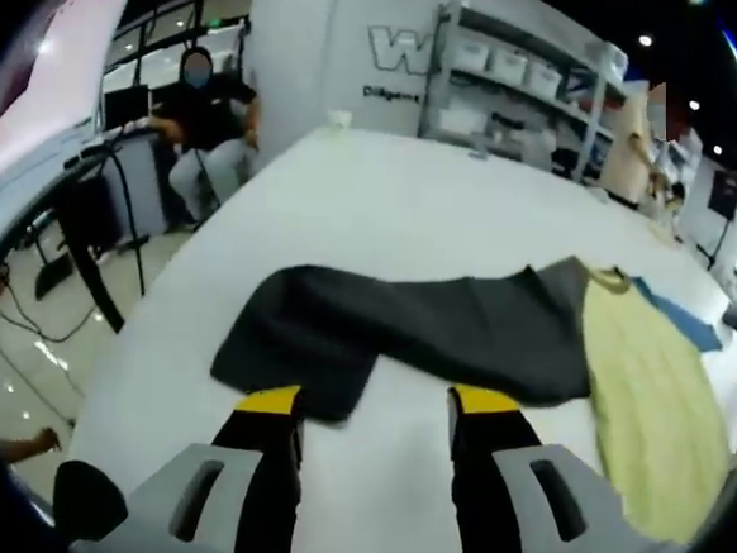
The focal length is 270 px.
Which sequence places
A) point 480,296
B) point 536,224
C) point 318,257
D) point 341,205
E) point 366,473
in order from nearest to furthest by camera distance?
point 366,473 → point 480,296 → point 318,257 → point 341,205 → point 536,224

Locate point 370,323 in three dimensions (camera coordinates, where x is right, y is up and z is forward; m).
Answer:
(0.001, -0.030, 0.170)

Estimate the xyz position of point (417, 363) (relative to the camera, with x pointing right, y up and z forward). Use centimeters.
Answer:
(3.1, -5.6, 16.6)

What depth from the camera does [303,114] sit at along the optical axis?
6.624ft

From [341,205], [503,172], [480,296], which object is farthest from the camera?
[503,172]

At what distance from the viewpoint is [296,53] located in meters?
1.633

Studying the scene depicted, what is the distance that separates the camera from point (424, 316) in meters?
0.184

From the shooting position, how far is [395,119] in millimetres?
2239

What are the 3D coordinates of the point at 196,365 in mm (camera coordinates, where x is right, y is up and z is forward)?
(-112, -58, 144)

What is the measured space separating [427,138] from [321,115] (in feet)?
3.150

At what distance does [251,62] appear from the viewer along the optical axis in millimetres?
1559

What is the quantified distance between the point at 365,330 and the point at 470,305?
93mm

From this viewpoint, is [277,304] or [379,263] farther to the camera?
[379,263]

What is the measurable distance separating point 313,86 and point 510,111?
76.73 inches

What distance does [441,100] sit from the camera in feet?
5.437

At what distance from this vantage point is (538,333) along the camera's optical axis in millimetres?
188

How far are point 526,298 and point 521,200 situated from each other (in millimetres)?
353

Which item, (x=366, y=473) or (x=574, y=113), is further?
(x=574, y=113)

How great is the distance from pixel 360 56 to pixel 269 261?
2553mm

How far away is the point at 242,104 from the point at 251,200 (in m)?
1.485

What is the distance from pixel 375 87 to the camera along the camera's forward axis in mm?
2055

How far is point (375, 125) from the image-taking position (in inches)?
89.55
